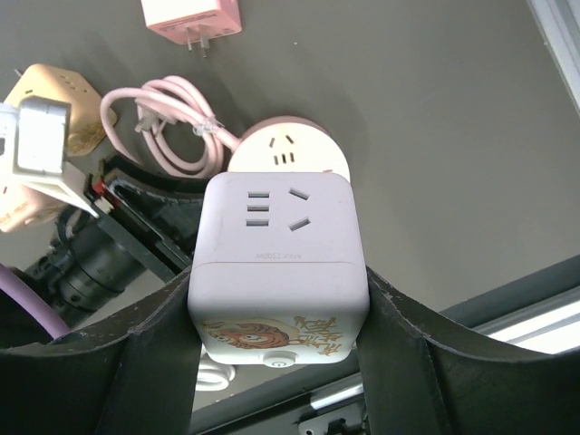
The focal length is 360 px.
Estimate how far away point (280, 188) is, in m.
0.131
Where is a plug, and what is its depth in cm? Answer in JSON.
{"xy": [278, 296], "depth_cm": 10.5}
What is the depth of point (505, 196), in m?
0.302
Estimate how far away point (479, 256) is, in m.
0.317
